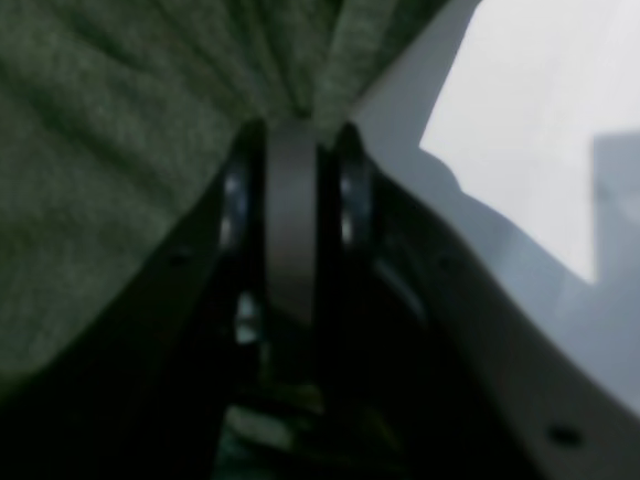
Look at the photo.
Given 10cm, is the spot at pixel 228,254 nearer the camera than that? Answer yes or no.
Yes.
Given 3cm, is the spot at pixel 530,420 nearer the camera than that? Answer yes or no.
No.
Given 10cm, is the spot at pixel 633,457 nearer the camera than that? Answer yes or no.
Yes.
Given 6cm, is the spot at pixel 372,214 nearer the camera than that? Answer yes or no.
No.
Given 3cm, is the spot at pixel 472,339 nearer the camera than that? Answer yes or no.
No.
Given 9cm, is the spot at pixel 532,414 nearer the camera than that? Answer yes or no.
Yes.
